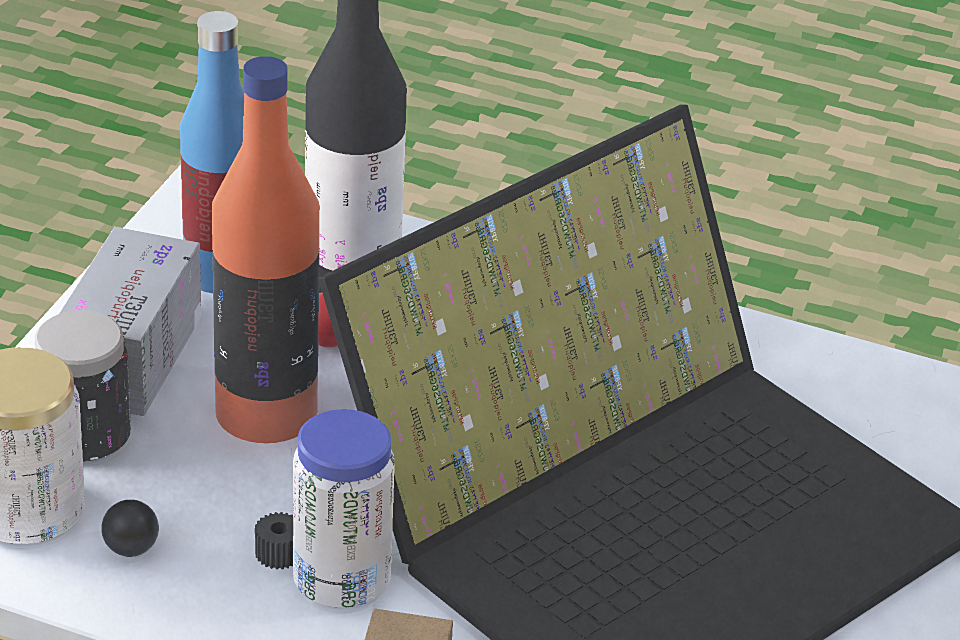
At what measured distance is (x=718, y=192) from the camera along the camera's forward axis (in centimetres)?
388.4

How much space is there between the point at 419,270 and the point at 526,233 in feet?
0.32

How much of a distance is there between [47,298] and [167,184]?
4.420 feet

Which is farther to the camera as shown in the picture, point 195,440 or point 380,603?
point 195,440

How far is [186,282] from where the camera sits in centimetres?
211.4

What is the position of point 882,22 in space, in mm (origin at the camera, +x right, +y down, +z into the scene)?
(614, -454, 4268)

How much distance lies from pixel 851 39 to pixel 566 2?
0.44 metres

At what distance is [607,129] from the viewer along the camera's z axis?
3999 mm

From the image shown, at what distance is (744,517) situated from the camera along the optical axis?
199.5 cm

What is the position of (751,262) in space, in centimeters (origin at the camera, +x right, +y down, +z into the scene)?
(36.5, -7.7, 375.6)

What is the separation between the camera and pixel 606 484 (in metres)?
2.02

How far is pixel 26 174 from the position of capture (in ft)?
12.62

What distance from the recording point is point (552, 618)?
1.90 m

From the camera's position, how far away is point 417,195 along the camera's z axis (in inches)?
151.44

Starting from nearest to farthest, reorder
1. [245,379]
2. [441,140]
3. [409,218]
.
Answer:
[245,379]
[409,218]
[441,140]

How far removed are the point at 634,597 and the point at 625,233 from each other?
28.1 cm
